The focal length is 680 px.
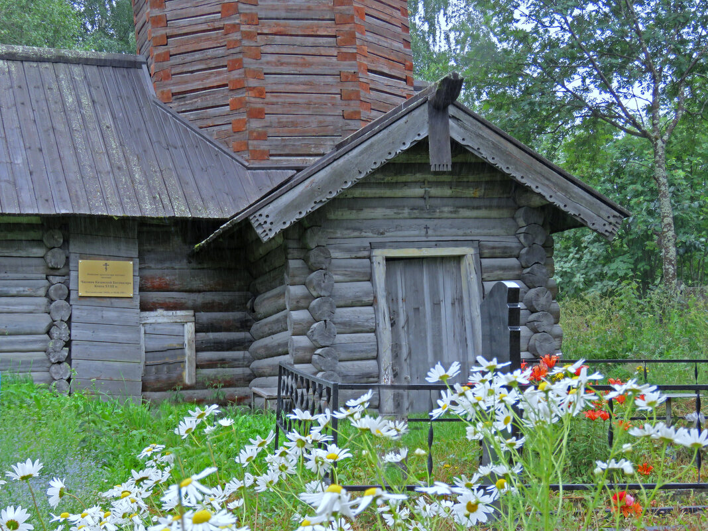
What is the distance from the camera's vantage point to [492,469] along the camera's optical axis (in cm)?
228

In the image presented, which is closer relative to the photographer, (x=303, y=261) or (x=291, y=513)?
(x=291, y=513)

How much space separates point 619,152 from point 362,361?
15102 mm

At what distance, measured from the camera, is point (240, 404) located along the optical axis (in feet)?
31.1

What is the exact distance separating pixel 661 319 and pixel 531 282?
6123 millimetres

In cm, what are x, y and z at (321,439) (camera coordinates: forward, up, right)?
(287, -74, -14)

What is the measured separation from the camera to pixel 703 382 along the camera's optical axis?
7.90 metres

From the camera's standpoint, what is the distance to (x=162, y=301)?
9289 mm

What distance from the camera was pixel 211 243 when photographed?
355 inches

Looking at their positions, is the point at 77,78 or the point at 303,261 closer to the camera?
the point at 303,261

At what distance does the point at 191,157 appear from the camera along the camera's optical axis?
9914mm

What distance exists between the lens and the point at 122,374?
870 centimetres

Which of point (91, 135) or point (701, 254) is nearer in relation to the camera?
point (91, 135)

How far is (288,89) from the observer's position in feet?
34.6

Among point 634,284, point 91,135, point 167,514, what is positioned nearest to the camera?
point 167,514

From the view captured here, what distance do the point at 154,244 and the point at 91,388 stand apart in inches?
82.3

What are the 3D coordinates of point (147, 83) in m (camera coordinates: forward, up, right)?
(11.09, 2.96, -3.36)

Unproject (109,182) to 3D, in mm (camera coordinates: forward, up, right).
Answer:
(8883, 1081, -3187)

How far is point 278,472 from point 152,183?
6937mm

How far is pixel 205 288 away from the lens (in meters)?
9.55

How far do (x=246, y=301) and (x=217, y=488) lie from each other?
6.72 metres

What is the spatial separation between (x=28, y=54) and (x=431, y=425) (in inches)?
399

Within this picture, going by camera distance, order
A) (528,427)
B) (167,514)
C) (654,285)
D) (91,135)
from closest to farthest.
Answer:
(528,427) → (167,514) → (91,135) → (654,285)
